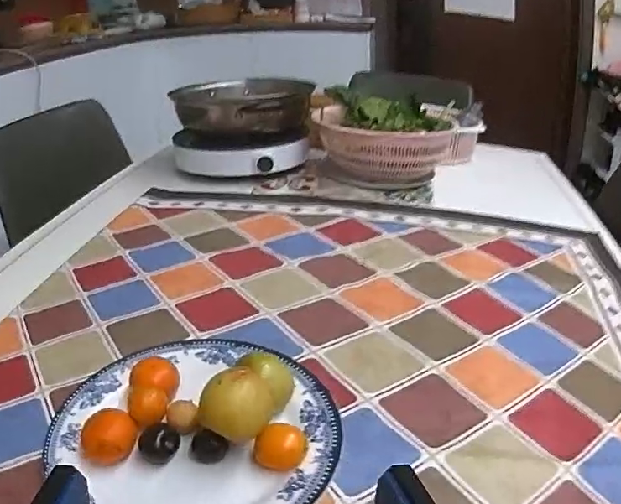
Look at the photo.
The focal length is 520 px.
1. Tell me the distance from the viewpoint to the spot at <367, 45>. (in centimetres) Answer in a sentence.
Relative to the camera, the spot at <367, 45> sits at a depth of 188.0cm.
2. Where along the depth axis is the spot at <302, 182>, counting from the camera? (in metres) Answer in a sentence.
In camera coordinates, the spot at <302, 182> has a depth of 0.873m.
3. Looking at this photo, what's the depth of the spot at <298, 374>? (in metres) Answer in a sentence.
The distance between the lens and the spot at <298, 374> is 0.409m.
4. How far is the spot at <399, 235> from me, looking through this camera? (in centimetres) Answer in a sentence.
In this image, the depth of the spot at <399, 235> is roughly 68.7cm.
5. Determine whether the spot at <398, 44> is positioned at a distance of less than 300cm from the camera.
yes
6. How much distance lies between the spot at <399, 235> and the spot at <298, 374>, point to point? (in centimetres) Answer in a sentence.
Measured in 3D, the distance from the spot at <399, 235> to the spot at <298, 374> is 32.9cm.
